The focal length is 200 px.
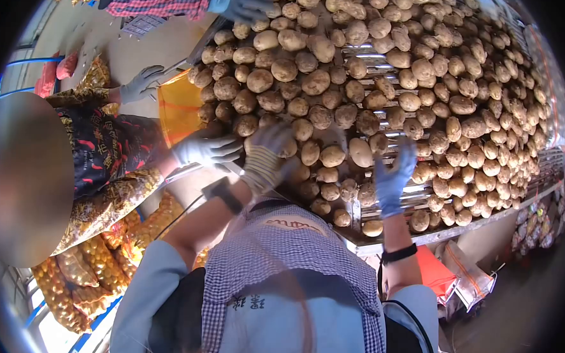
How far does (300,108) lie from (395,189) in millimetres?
283

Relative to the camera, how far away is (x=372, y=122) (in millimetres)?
410

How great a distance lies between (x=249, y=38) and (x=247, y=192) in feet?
1.488

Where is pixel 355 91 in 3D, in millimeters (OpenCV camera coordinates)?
(172, -200, 408)

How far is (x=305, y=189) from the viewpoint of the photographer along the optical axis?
0.501 meters

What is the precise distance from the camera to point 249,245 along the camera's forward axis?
0.710 feet

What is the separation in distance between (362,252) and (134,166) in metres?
0.785

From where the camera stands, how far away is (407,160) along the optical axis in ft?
1.147

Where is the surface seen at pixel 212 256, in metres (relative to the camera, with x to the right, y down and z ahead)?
(-0.086, 0.098, 0.215)

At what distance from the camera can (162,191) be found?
1431mm

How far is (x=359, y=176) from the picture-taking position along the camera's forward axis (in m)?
0.504

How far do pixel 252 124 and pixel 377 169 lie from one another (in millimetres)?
311

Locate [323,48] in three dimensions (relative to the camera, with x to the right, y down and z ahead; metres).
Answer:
(0.095, -0.298, 0.377)

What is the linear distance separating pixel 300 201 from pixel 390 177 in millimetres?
242

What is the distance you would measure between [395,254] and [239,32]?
2.159 ft

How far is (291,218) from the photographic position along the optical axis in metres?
0.331

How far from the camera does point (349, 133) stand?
469 mm

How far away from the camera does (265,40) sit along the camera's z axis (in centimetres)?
40.8
